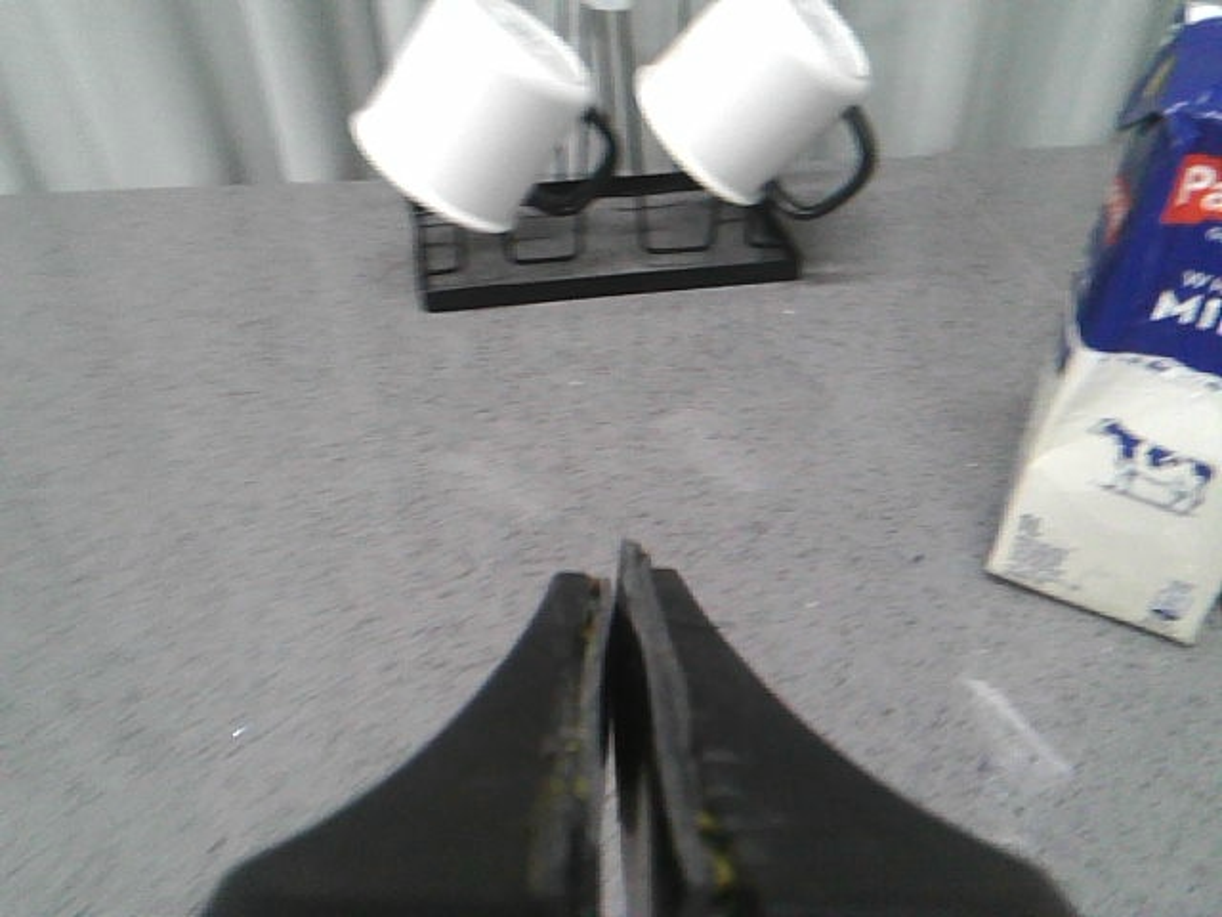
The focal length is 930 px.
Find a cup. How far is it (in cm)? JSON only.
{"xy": [478, 100], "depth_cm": 43.0}
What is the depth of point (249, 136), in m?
0.661
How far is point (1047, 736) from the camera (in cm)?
32.1
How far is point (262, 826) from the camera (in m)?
0.298
